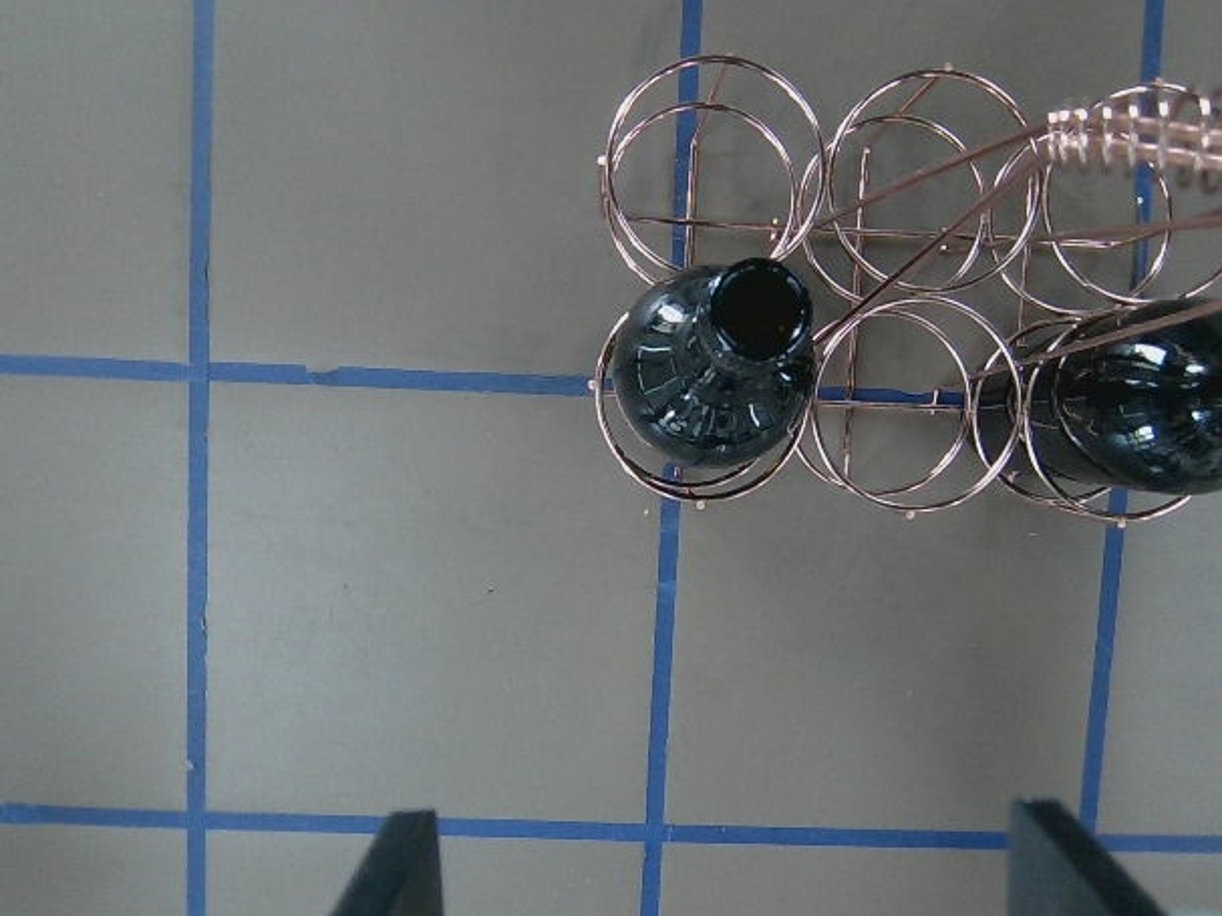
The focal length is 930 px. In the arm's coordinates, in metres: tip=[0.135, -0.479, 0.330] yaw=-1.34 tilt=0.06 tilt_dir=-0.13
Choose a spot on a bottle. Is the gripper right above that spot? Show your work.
Bottle: at (713, 351)
Going straight down, the gripper lands at: (660, 569)
Gap right in the picture ≈ 0.007 m
Gap up in the picture ≈ 0.089 m
Picture right, in the arm's axes = (cos(yaw), sin(yaw)) = (cos(-1.34), sin(-1.34)) = (0.229, -0.973)
Picture up, in the arm's axes = (-sin(yaw), cos(yaw)) = (0.973, 0.229)
Move = gap right * picture right + gap up * picture up = 0.007 * (0.229, -0.973) + 0.089 * (0.973, 0.229) = (0.088, 0.014) m
Goal = tip + move = (0.135, -0.479) + (0.088, 0.014) = (0.223, -0.465) m
Length of the move = sqrt(0.088^2 + 0.014^2) = 0.089 m
Lined up (within 0.02 m)? 0.089 >= 0.02, so no
